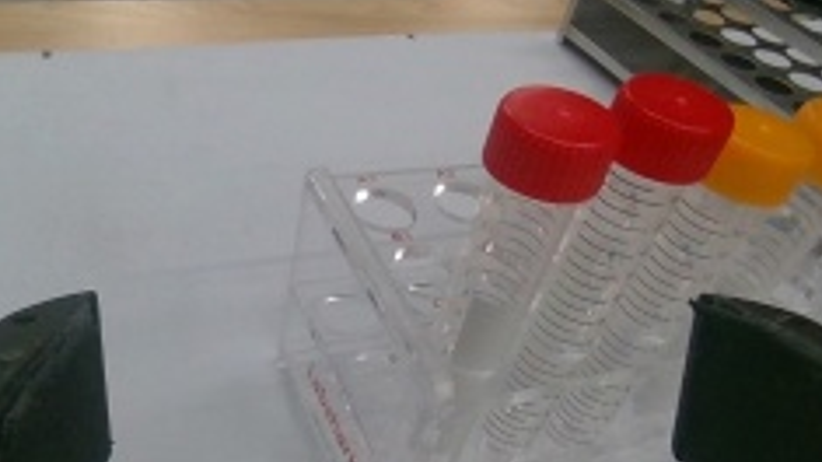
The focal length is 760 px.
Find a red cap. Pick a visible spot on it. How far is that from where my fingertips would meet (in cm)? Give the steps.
Where the fingertips would meet: pixel (382, 339), depth ≈ 11.2 cm
Red cap: pixel (554, 131), depth ≈ 12.1 cm
Forward = object depth - fingertip depth = 12.1 - 11.2 = 0.9 cm
Right of the fingertips ≈ 2.8 cm
Down from the fingertips ≈ -3.3 cm
Total distance = sqrt(forward^2 + right^2 + down^2) = sqrt(0.9^2 + 2.8^2 + (-3.3)^2) = 4.4 cm
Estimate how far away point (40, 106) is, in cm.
33.2
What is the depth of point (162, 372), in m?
0.239
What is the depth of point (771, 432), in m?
0.085
